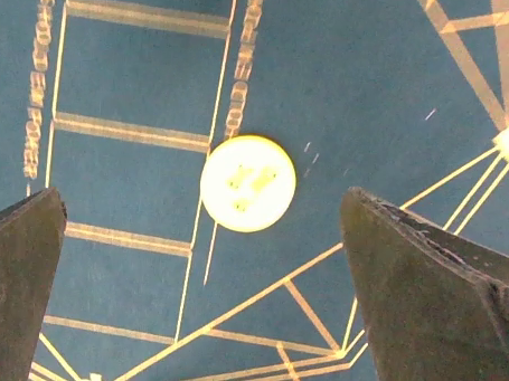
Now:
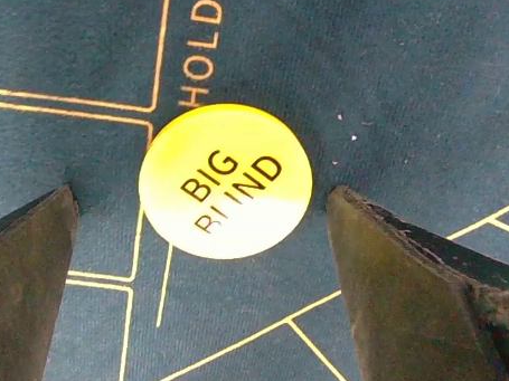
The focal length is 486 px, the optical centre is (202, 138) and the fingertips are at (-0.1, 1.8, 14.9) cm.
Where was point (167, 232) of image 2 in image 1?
[214, 213]
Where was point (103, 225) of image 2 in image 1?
[178, 209]
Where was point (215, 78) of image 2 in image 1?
[243, 123]
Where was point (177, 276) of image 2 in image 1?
[218, 244]
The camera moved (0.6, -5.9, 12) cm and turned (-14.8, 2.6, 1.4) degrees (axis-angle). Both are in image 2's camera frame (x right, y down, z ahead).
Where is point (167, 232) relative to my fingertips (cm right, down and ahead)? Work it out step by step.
In image 1: (214, 213)
Lens distortion: small
Without the rotation = (214, 213) rotated by (14.8, -2.6, -1.4) degrees = (192, 87)
Disparity in y = 87 - 232 = -145 px
Pixels from centre = 87 - 138 = -51 px
Depth = (focal length × move down - pixels from centre × move ahead) / disparity = (486 × (-5.9) - (-51) × 12) / (-145) = (-2867.4 - (-612)) / (-145) = -2255.4 / (-145) = 15.6 cm
Right of the camera = (x - centre x) × depth / focal length = (167 - 202) × 15.6 / 486 = -1.1 cm
Down from the camera = (y - centre y) × depth / focal length = (232 - 138) × 15.6 / 486 = 3.0 cm
Offset = (right, down, depth) - fingertips = (-1.1, 3.0, 15.6) - (-0.1, 1.8, 14.9) = (-1.0, 1.2, 0.7) cm
Between the fingers? maybe
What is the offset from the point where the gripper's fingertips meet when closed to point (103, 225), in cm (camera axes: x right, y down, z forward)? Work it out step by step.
In image 1: (178, 209)
Lens distortion: small
Without the rotation = (178, 209) rotated by (14.8, -2.6, -1.4) degrees = (156, 84)
Disparity in y = 84 - 225 = -141 px
Pixels from centre = 84 - 138 = -54 px
Depth = (focal length × move down - pixels from centre × move ahead) / disparity = (486 × (-5.9) - (-54) × 12) / (-141) = (-2867.4 - (-648)) / (-141) = -2219.4 / (-141) = 15.7 cm
Right of the camera = (x - centre x) × depth / focal length = (103 - 202) × 15.7 / 486 = -3.2 cm
Down from the camera = (y - centre y) × depth / focal length = (225 - 138) × 15.7 / 486 = 2.8 cm
Offset = (right, down, depth) - fingertips = (-3.2, 2.8, 15.7) - (-0.1, 1.8, 14.9) = (-3.1, 1.0, 0.8) cm
Between the fingers? maybe
